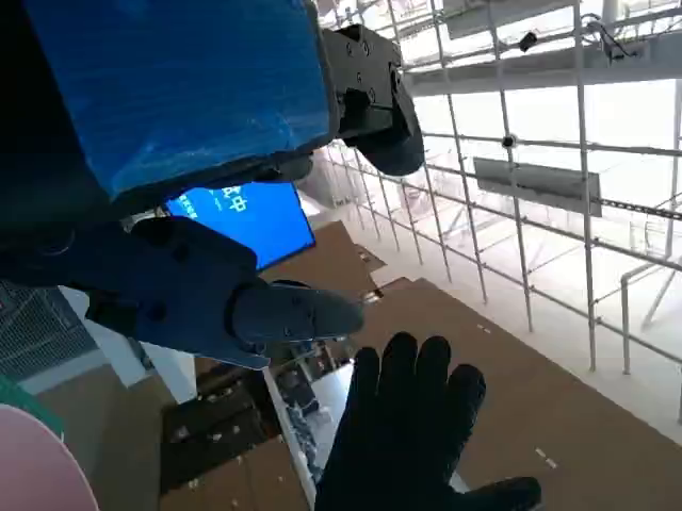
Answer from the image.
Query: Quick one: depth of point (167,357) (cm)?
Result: About 103.0 cm from the camera.
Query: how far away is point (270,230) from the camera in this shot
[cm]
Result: Its depth is about 112.8 cm.
